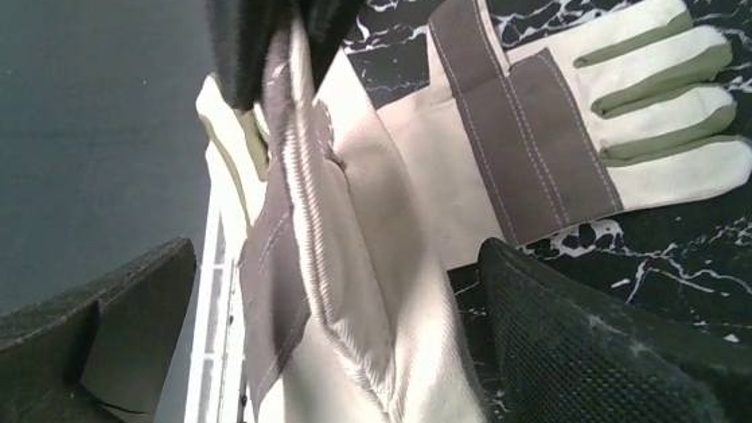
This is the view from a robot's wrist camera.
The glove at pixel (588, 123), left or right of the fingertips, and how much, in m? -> Right: 0.164 m
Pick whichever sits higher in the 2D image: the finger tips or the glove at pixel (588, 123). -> The glove at pixel (588, 123)
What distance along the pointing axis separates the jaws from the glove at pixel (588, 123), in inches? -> Approx. 6.8 in
